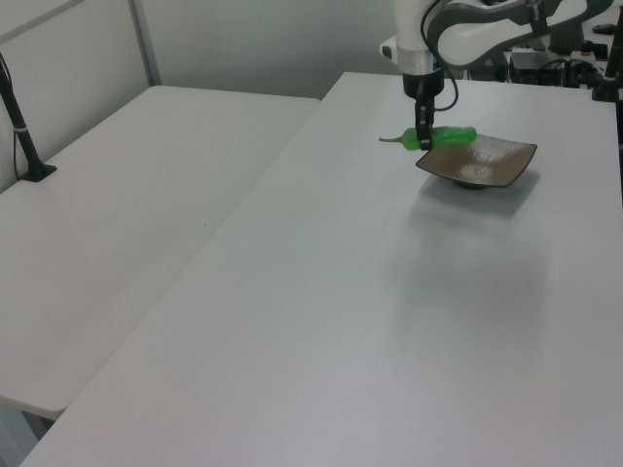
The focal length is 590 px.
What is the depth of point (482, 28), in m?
0.871
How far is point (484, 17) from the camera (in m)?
0.866
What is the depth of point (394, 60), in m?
1.081
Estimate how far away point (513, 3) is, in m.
0.853
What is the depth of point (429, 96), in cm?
108.6
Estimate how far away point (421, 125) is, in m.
1.098
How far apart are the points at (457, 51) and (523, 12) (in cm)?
10.4
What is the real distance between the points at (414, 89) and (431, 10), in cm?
15.3
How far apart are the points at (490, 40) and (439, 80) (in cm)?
19.7
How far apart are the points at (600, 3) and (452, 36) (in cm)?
20.1
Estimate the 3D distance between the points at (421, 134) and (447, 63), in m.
0.229
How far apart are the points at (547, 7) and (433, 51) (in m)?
0.171
